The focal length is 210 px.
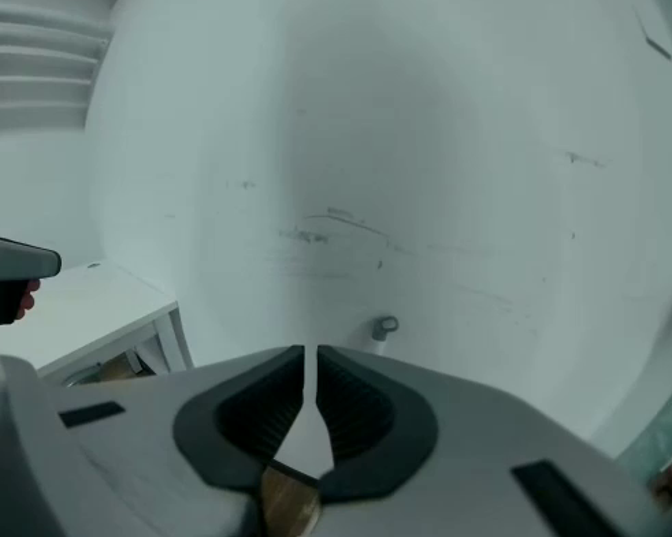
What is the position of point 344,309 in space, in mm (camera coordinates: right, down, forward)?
(14, 66, 334)

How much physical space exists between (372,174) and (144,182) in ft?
2.098

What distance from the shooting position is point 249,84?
0.821 feet

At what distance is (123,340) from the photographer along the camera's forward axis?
365 millimetres

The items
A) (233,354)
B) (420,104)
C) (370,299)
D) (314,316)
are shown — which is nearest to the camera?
(420,104)

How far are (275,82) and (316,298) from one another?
362 mm

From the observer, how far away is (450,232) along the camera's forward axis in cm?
25.0

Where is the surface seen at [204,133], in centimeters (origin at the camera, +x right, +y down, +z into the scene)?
(-25.7, -26.7, 30.7)

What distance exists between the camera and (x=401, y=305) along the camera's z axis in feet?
0.991

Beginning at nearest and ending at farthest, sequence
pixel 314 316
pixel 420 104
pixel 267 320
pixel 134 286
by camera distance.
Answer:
pixel 420 104 → pixel 314 316 → pixel 267 320 → pixel 134 286

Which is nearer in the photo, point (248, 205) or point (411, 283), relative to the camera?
point (411, 283)

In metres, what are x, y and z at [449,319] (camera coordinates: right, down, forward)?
(0.164, 0.075, 0.286)

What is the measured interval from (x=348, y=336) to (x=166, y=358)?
0.604 meters

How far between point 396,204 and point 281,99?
23.9 centimetres

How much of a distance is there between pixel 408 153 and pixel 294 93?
19.1cm

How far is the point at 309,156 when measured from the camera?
270 millimetres

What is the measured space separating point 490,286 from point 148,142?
0.821 metres

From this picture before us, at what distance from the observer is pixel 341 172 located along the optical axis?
266mm

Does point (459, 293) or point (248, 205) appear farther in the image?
point (248, 205)

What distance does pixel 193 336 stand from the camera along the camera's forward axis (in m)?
0.541

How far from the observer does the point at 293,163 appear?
28.0 centimetres

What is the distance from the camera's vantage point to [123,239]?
1.858 ft
